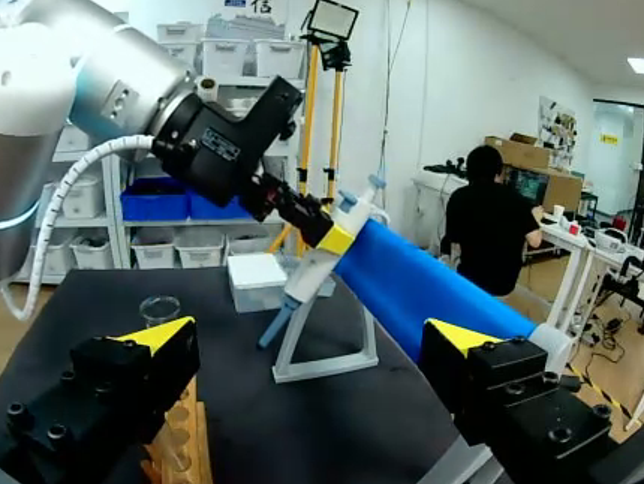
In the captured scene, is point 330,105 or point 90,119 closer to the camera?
point 90,119

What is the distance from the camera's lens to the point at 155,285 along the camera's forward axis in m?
0.644

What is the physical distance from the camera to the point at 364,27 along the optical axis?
2.157m

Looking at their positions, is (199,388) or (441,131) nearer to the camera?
(199,388)

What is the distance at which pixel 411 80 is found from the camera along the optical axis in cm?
246.3

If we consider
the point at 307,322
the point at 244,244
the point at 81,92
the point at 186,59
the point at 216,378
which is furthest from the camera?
the point at 244,244

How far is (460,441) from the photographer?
0.470ft

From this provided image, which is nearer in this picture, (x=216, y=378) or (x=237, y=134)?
(x=237, y=134)

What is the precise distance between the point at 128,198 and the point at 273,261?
137.7 cm

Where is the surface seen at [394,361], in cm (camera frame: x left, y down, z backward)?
(-11.9, 19.8, -48.5)

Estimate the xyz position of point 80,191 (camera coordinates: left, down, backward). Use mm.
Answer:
(1451, -269, -1473)

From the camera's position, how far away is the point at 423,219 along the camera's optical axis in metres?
2.922

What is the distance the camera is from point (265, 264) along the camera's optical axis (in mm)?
653

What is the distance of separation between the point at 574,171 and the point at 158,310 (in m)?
5.477

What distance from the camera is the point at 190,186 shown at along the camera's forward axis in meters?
0.224

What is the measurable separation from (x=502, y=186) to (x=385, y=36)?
174.0 centimetres

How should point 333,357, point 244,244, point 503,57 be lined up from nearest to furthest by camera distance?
point 333,357 → point 244,244 → point 503,57

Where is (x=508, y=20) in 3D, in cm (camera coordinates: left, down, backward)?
(-216.0, -242.2, -244.1)

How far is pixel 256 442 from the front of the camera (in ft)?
1.072

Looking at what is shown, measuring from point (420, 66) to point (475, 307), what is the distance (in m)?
2.896

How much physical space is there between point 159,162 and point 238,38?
3.609 ft

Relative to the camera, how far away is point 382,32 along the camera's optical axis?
2.214m

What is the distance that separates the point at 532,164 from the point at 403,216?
1.706m
